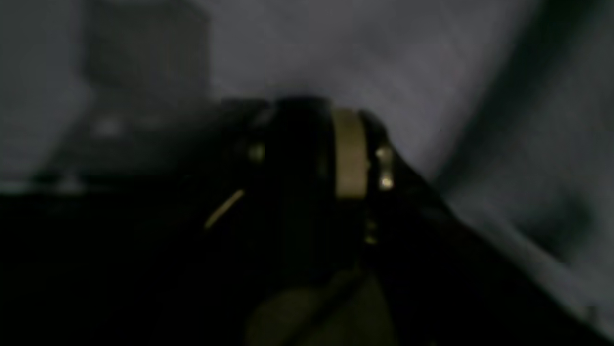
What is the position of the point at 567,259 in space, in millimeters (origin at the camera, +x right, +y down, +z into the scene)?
(104, 34, 145)

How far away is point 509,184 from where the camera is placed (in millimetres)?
141

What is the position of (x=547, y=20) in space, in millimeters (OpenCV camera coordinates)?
(97, -61, 144)

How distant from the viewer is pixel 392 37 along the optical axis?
13.7cm

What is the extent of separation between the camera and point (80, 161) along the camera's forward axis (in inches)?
4.91

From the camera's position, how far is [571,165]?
0.465 feet

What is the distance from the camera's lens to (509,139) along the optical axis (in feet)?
0.458

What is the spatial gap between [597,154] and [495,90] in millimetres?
49

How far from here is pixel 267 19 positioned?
13.2 cm

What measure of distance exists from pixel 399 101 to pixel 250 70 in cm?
5.6

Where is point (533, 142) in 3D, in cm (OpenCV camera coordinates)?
(8.7, -1.2, 14.0)

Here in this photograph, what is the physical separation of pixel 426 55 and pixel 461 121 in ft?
0.092

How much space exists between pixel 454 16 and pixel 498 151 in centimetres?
5.5

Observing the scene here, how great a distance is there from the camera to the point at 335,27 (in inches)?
5.29

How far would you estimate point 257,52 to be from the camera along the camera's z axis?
132mm

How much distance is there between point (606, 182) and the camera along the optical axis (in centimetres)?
14.4

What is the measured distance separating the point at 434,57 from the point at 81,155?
0.130 meters

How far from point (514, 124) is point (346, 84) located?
0.067 meters
